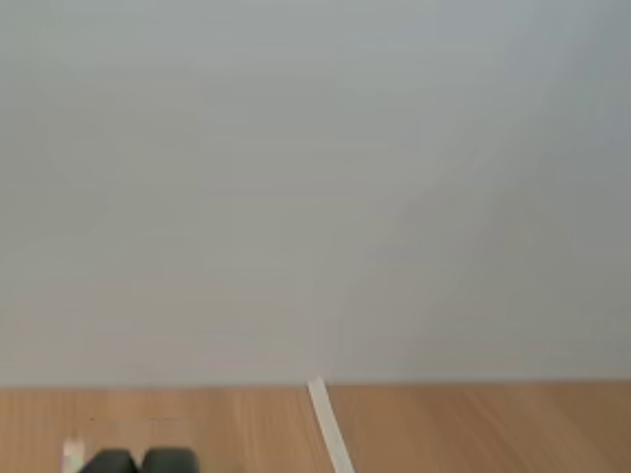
Operator: Estimate the real-world distance between the spot at (196, 235) and the spot at (204, 423). Answer in cm.
Robot: around 12.3 centimetres
Operator: Please give distance of the spot at (373, 180) from the spot at (29, 399). Answer in cm.
Robot: around 26.5 centimetres
Operator: What's the camera depth reading for the spot at (524, 360) in cm?
Robot: around 63.2 centimetres
Operator: what is distance of the spot at (373, 180) to the camera
Answer in cm.
Robot: around 53.9 centimetres
Operator: How far away does the spot at (204, 423) sit from the point where this was shot in cm?
Robot: around 54.5 centimetres
Operator: Give the 3D distance separating the spot at (524, 360) and the spot at (375, 58). Answer in cm.
Robot: around 26.1 centimetres
Operator: Camera distance of the spot at (29, 399) in cm?
Robot: around 54.2 centimetres
Operator: Range to the spot at (375, 58) in cm?
Robot: around 50.3 centimetres
